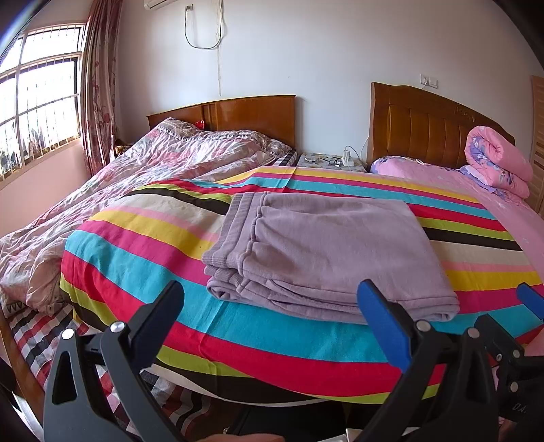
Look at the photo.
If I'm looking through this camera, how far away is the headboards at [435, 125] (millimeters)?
approx. 1110 mm
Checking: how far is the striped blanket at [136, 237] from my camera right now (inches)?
approx. 13.0 in
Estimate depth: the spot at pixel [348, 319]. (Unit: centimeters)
approx. 18.9 cm
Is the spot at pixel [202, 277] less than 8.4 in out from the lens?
no
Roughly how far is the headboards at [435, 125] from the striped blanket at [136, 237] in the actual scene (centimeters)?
approx. 187.5 cm
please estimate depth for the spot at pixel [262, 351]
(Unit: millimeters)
approx. 184 mm
